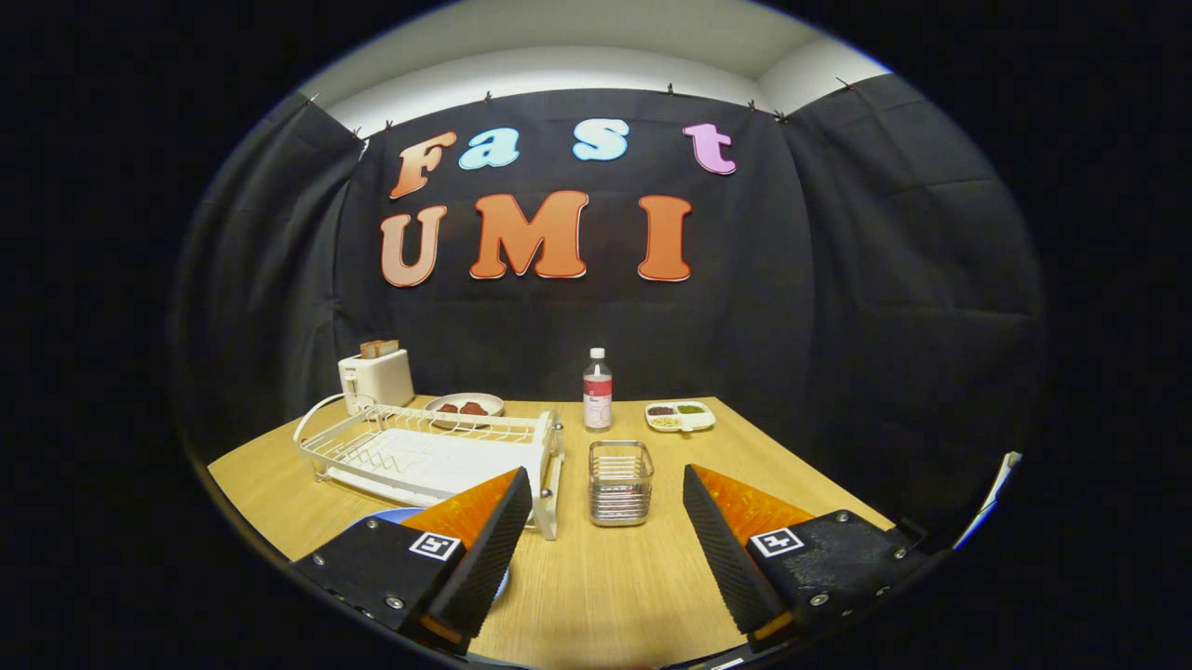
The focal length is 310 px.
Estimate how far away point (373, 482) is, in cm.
29.8
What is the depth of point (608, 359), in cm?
87.4
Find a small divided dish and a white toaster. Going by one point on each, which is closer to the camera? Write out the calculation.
Small divided dish: pixel (680, 414), depth ≈ 65.8 cm
White toaster: pixel (375, 377), depth ≈ 55.6 cm
Compare the depths: 55.6 < 65.8
Closer: white toaster
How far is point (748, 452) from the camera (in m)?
0.475
